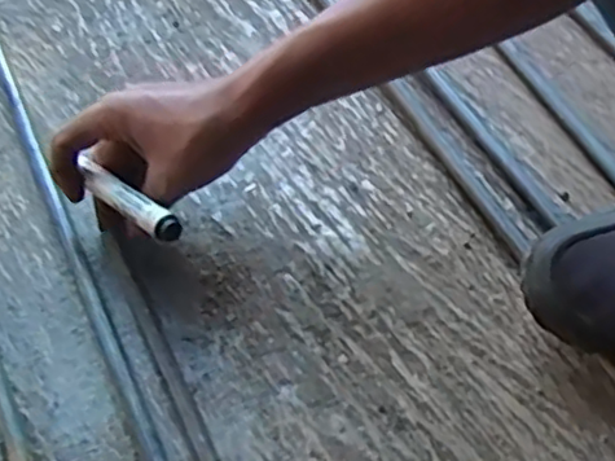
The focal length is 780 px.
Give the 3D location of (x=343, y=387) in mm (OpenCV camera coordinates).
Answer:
(21, 92, 454)

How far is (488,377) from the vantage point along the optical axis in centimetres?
45.5

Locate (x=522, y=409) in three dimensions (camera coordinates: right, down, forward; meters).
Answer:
(0.122, 0.102, 0.443)

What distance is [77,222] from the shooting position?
1.736 feet

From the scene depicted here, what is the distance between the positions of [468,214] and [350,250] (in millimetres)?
86

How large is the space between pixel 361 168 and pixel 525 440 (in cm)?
22.1

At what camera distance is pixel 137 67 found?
24.96 inches

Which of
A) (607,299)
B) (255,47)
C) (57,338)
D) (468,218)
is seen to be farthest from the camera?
(255,47)

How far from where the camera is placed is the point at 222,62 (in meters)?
0.633

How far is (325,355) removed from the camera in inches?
18.36

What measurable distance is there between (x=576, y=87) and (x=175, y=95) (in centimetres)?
32.8

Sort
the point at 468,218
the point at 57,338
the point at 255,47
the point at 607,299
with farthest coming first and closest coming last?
the point at 255,47, the point at 468,218, the point at 57,338, the point at 607,299

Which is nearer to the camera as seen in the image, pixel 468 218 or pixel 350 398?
pixel 350 398

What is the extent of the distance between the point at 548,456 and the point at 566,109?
0.918 feet

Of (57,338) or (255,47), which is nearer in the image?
(57,338)

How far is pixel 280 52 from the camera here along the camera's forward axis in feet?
1.430

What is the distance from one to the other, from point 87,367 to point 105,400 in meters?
0.026

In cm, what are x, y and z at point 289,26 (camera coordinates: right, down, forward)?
(-1.5, -17.3, 66.1)

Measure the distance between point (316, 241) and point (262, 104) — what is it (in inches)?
4.48

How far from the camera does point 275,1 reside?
0.675 metres

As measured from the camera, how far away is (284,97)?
1.462ft

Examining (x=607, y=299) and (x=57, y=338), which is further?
(x=57, y=338)

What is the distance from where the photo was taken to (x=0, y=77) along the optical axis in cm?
61.2
